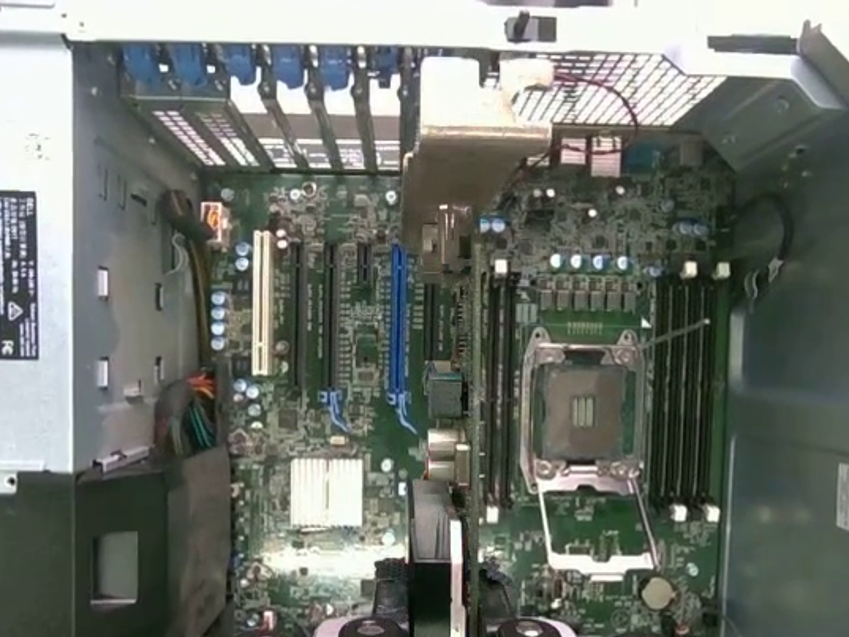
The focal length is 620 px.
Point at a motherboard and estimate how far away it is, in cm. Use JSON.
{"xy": [598, 307], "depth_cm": 38.1}
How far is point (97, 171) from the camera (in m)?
0.26
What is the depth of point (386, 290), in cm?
38.4
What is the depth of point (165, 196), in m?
0.32
